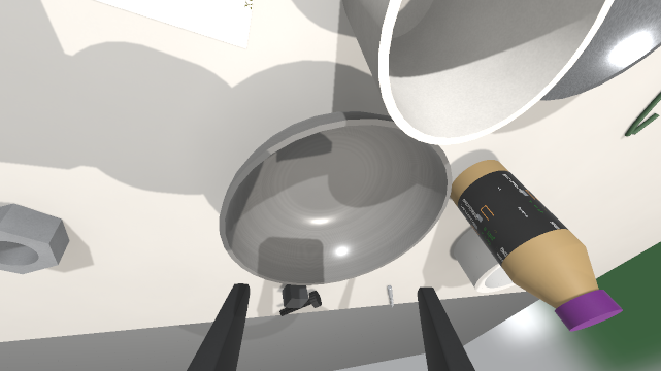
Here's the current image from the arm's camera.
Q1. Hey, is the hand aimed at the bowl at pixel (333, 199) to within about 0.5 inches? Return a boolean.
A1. False

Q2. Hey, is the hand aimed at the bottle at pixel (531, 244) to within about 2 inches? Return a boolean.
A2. False

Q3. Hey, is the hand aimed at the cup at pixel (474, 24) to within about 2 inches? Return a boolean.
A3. False

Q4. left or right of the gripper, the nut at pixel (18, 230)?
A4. Left

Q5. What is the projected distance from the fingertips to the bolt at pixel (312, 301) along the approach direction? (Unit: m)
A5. 0.090 meters

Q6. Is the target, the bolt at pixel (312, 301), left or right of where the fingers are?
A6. Left

